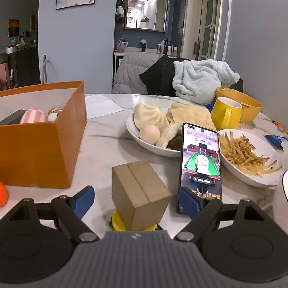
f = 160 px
**Need depth of the point at [249, 260] from the camera.**
37 mm

**Depth reading at the orange box at [23, 146]?**
178 mm

**Tell me the distance from the viewpoint to the yellow mug at [226, 113].**
381 mm

**Could you estimate how far the phone at [201, 164] is from the camera?**
254 mm

**I'd like the distance from the camera to the small cardboard box at [140, 195].**
151 mm

